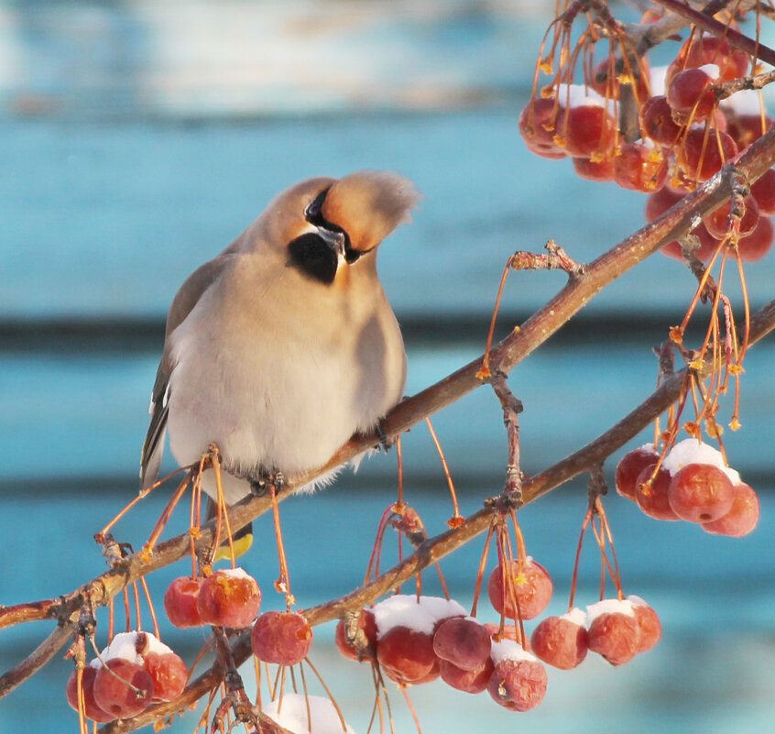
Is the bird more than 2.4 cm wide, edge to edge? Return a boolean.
true
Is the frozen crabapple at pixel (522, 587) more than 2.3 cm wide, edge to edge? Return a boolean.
false
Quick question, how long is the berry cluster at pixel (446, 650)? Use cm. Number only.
4
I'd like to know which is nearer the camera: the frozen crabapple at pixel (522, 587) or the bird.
frozen crabapple
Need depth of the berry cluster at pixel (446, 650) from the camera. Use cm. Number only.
31
